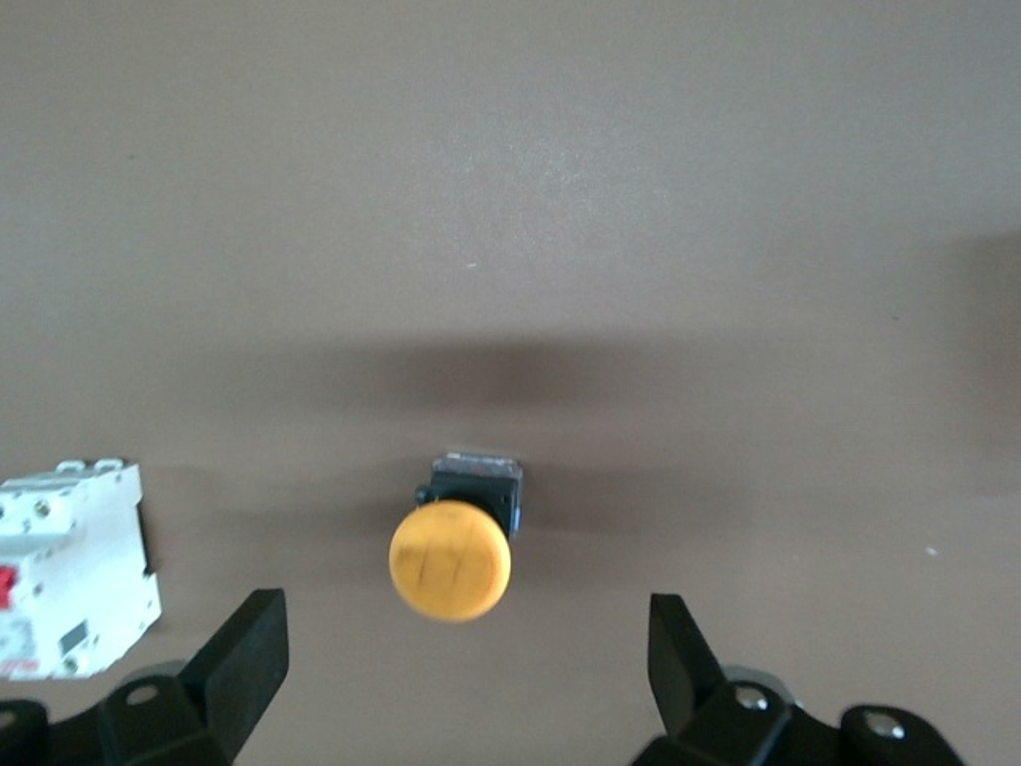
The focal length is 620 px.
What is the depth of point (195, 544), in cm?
27.7
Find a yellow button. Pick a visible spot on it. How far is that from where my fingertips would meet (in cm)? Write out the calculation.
Where the fingertips would meet: pixel (473, 610), depth ≈ 16.4 cm
Yellow button: pixel (449, 549), depth ≈ 19.5 cm
Forward = object depth − fingertip depth = 19.5 − 16.4 = 3.1 cm
Right of the fingertips ≈ -1.0 cm
Down from the fingertips ≈ -0.8 cm
Distance = √(forward² + right² + down²) = √(3.1² + (-1.0)² + (-0.8)²) = 3.4 cm
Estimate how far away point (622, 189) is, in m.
0.250
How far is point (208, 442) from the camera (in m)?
0.269
